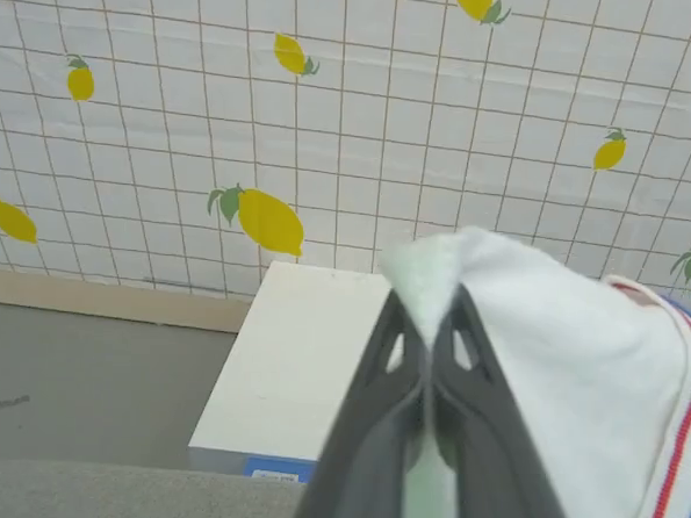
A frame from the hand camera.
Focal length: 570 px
**Question:** What's the spatial distance between point (x=242, y=302) and the lemon-print screen @ (x=364, y=93), in mm? Digits only.
**Answer:** 349

**Question:** What's the spatial distance between point (x=186, y=36) and point (x=107, y=375), in mm? Digits only.
**Answer:** 449

**Question:** What's the spatial distance between point (x=681, y=62) and point (x=188, y=144), in mm? Digits only.
**Answer:** 540

**Question:** What's the spatial distance between point (x=223, y=127) and point (x=281, y=379), in mm? Digits only.
**Answer:** 287

**Question:** How far is point (x=242, y=302) from me, looking through this camera, in mm? Digits only.
**Answer:** 806

**Question:** What distance separates the lemon-print screen @ (x=364, y=93) from the camera, in mm? Digits only.
**Answer:** 608

**Question:** Which is farther from the spot the photo was taken from, point (x=681, y=62) or point (x=188, y=144)?
**Answer:** point (x=188, y=144)

**Question:** What distance is point (x=186, y=36) from the camera at, in mm? Digits only.
**Answer:** 601

